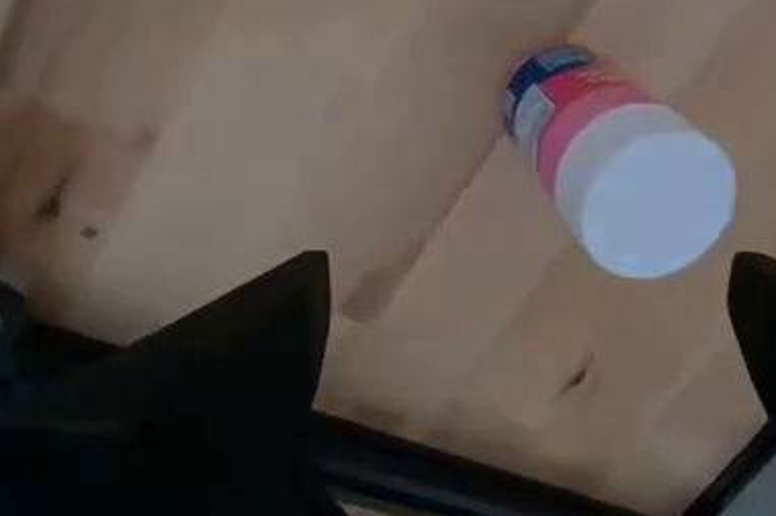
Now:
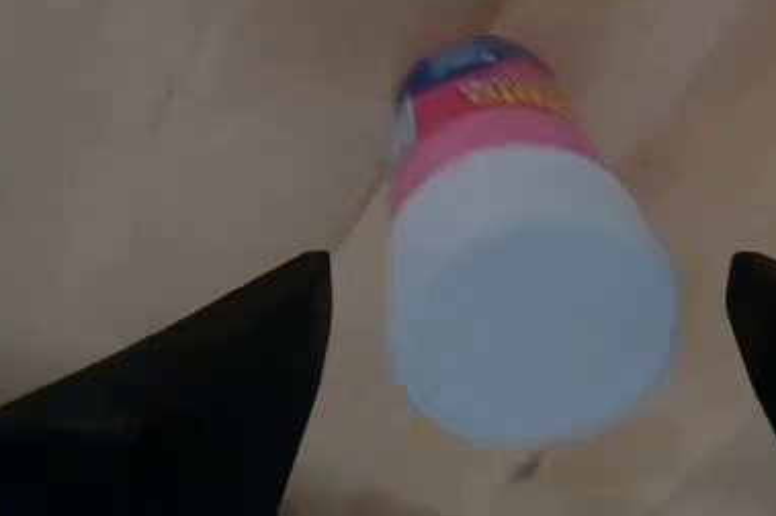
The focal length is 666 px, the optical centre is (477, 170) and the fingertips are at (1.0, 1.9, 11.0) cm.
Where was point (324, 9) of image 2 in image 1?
[460, 26]
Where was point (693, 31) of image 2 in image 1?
[701, 37]
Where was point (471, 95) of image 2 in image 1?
[587, 78]
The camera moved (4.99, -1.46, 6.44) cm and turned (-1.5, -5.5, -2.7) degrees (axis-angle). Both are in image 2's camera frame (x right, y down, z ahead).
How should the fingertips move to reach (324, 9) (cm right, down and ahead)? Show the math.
In image 1: (460, 26)
Lens distortion: small
Without the rotation = (460, 26) rotated by (1.5, 5.5, 2.7) degrees = (531, 8)
Shift in x = 531 - 324 = 207 px
Pixels from centre = 531 - 477 = 54 px
Depth = (focal length * move right - pixels from centre * move ahead) / shift = (666 * 4.99 - 54 * 6.44) / 207 = (3323.34 - 347.76) / 207 = 2975.58 / 207 = 14.4 cm
Right of the camera = (x - centre x) * depth / focal length = (324 - 477) * 14.4 / 666 = -3.3 cm
Down from the camera = (y - centre y) * depth / focal length = (9 - 170) * 14.4 / 666 = -3.5 cm
Offset = (right, down, depth) - fingertips = (-3.3, -3.5, 14.4) - (1.0, 1.9, 11.0) = (-4.3, -5.4, 3.4) cm
Is that point where the fingertips would close? no
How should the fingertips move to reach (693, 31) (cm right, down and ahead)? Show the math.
In image 1: (701, 37)
Lens distortion: small
Without the rotation = (701, 37) rotated by (1.5, 5.5, 2.7) degrees = (783, 26)
Shift in x = 783 - 693 = 90 px
Pixels from centre = 783 - 477 = 306 px
Depth = (focal length * move right - pixels from centre * move ahead) / shift = (666 * 4.99 - 306 * 6.44) / 90 = (3323.34 - 1970.64) / 90 = 1352.7 / 90 = 15.0 cm
Right of the camera = (x - centre x) * depth / focal length = (693 - 477) * 15.0 / 666 = 4.9 cm
Down from the camera = (y - centre y) * depth / focal length = (31 - 170) * 15.0 / 666 = -3.1 cm
Offset = (right, down, depth) - fingertips = (4.9, -3.1, 15.0) - (1.0, 1.9, 11.0) = (3.9, -5.0, 4.0) cm
Is that point where the fingertips would close? no
